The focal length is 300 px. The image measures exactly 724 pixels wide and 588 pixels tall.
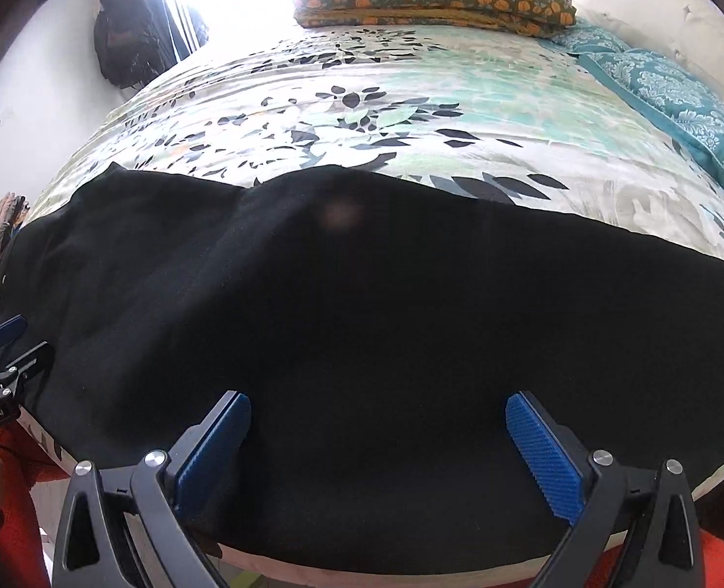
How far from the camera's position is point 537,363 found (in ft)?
0.359

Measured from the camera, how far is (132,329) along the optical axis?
127 millimetres

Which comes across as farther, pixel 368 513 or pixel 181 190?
pixel 181 190

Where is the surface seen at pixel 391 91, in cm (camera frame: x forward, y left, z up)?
(30.2, -3.3, 24.4)

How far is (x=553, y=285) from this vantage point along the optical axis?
123 mm

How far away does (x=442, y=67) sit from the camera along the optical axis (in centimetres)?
37.9

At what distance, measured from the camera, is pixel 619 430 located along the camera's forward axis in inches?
3.36

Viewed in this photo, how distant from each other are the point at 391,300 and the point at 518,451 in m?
0.081

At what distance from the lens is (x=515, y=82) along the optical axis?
1.094ft

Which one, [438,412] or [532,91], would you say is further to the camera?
[532,91]

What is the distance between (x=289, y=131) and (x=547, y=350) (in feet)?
0.897

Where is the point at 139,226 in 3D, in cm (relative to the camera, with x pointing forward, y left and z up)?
(18.1, 17.2, 5.3)

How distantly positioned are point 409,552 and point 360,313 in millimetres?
97

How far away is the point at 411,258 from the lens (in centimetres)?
13.3

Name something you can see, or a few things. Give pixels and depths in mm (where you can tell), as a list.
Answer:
- bedspread (372, 112): 265 mm
- pillow (686, 116)

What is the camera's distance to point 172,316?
0.410 ft

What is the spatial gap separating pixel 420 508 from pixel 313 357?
72mm

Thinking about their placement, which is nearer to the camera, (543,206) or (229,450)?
(229,450)
